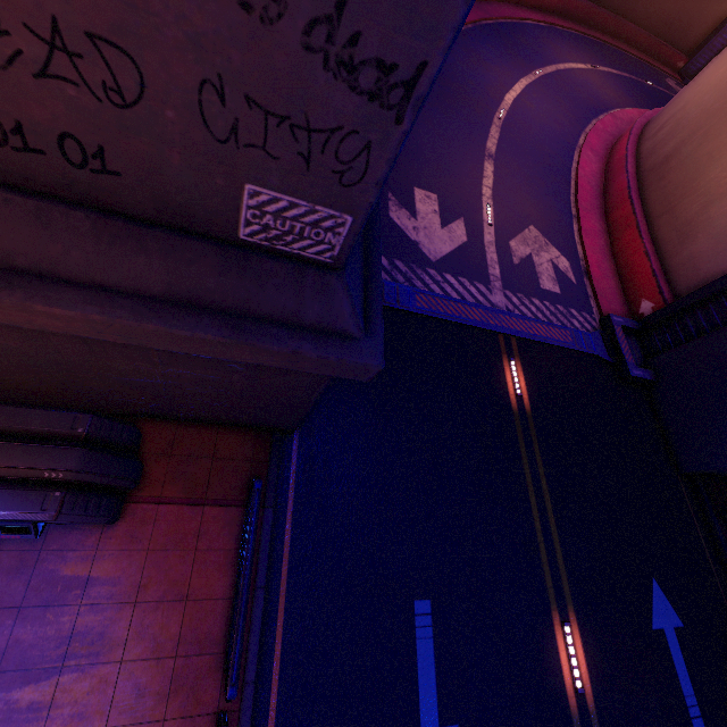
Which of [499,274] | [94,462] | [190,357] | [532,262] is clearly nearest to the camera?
[190,357]

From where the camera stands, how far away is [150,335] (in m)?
3.49

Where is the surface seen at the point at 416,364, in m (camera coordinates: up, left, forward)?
(-0.01, -1.39, 9.57)

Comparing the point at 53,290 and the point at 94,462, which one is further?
the point at 94,462

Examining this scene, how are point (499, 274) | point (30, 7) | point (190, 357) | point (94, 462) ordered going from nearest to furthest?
point (30, 7), point (190, 357), point (94, 462), point (499, 274)

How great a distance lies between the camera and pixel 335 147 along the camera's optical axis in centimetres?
257

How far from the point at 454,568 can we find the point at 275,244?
7404mm

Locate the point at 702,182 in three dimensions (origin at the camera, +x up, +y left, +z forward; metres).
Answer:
(6.86, -12.83, 13.76)

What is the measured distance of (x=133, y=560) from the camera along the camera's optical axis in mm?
5664

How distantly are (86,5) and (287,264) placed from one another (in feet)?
6.67

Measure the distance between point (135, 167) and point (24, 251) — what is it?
1.30 m

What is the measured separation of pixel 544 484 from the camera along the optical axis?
30.9 feet

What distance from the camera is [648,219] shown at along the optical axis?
1552 centimetres

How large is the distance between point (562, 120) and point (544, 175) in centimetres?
708

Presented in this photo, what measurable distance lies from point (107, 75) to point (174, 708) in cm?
733

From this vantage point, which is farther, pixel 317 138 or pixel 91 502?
pixel 91 502

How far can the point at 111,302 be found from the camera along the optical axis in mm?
3289

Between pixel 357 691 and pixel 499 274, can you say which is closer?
pixel 357 691

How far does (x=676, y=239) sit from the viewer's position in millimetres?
13977

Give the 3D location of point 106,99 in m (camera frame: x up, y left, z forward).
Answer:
(1.67, 1.63, 2.30)

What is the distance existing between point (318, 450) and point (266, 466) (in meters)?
1.16

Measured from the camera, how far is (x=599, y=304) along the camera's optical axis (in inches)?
545

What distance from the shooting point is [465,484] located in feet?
28.1
